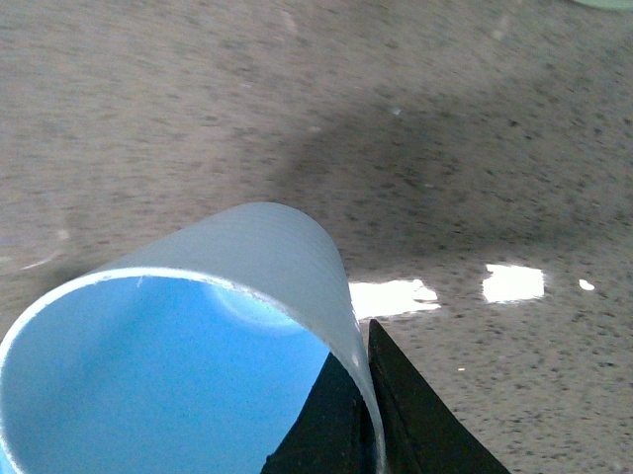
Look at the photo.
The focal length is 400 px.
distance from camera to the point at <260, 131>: 0.187 m
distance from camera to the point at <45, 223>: 0.214 m
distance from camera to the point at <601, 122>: 0.167 m
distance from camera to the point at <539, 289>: 0.182 m
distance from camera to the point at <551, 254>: 0.179 m
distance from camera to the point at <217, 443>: 0.113 m
